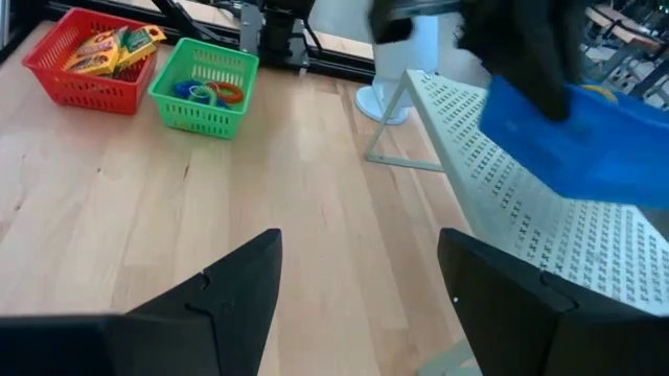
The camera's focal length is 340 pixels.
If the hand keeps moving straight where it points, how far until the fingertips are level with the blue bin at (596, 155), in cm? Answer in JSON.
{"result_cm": 8.3}
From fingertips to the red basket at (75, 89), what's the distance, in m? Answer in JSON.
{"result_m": 0.446}
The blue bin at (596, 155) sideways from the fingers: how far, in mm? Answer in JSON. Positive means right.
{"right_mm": 133}
